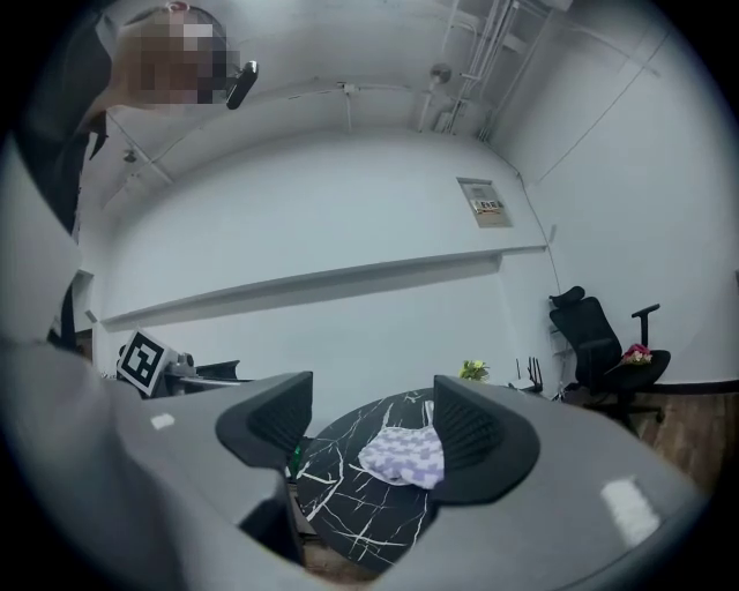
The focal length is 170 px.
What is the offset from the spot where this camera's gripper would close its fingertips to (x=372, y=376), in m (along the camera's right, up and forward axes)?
(0.001, -0.501, 0.953)

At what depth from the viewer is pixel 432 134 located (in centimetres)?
146.6

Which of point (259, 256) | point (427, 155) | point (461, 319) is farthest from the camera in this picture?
point (427, 155)

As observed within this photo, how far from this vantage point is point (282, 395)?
2.45 inches

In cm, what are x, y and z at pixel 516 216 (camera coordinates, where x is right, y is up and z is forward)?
(133.5, 69.8, 128.2)

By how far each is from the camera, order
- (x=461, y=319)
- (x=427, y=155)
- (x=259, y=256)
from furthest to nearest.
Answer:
(x=427, y=155) > (x=461, y=319) > (x=259, y=256)

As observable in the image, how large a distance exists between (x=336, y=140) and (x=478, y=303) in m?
1.92

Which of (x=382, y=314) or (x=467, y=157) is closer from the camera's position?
(x=382, y=314)

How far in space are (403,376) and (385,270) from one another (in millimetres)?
737

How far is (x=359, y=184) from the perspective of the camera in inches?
47.67

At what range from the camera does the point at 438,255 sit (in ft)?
3.68

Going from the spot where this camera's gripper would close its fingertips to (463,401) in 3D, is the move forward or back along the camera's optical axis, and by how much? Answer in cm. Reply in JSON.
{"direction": "back", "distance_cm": 4.6}

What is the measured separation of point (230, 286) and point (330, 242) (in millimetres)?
748

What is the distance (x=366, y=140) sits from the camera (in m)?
1.35

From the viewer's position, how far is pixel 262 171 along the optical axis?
1204 mm

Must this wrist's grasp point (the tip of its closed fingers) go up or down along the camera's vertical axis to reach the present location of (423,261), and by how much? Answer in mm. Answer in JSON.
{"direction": "up", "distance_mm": 262}

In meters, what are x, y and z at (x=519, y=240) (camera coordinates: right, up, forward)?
(1.256, 0.437, 1.218)

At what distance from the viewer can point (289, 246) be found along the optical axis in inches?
41.77

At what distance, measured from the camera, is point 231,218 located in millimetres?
1085

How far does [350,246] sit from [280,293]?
59.7 centimetres

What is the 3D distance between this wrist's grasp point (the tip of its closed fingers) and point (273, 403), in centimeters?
6.1

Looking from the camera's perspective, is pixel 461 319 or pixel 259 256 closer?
pixel 259 256

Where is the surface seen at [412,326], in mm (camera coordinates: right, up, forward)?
(267, -236, 1152)

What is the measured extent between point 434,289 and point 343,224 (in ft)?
2.57

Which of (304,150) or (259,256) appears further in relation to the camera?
(304,150)

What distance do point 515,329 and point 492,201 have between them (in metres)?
1.15

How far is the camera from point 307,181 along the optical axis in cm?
119.0
